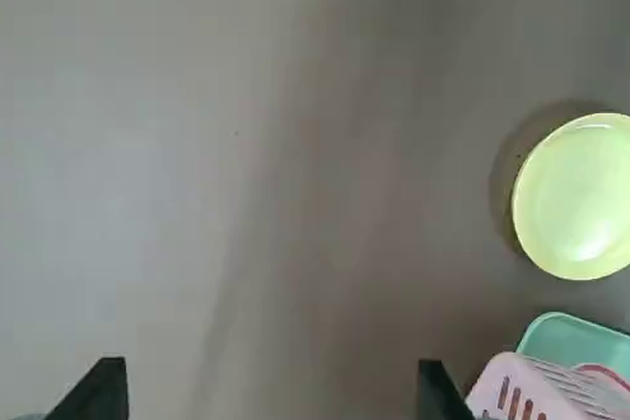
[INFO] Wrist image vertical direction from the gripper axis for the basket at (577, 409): down
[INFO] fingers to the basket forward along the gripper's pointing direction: 6.6 centimeters
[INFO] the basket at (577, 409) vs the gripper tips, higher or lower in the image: lower
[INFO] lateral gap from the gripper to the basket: 13.5 centimeters right
